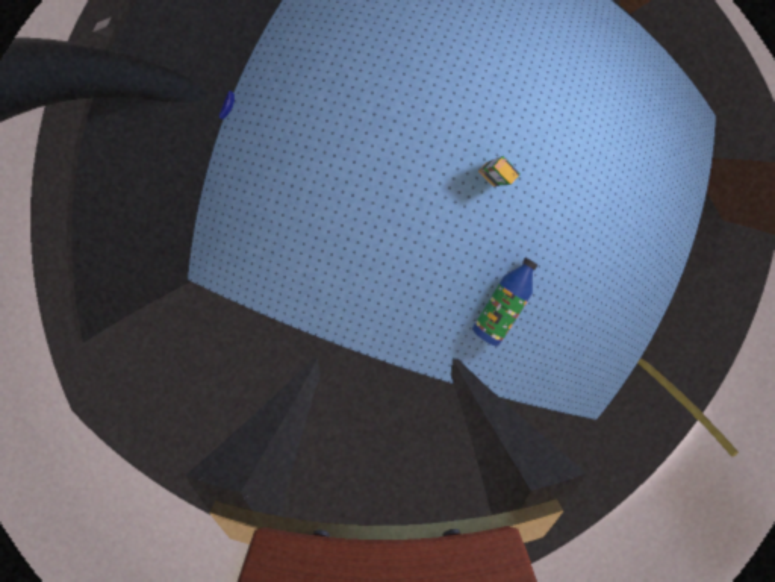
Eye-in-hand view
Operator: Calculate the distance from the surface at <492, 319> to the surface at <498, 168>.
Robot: 10.5 inches
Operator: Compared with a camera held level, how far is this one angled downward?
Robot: 71°
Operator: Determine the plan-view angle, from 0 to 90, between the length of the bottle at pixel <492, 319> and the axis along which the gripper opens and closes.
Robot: 64°
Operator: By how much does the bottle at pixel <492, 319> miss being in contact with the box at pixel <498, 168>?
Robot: 5.6 inches
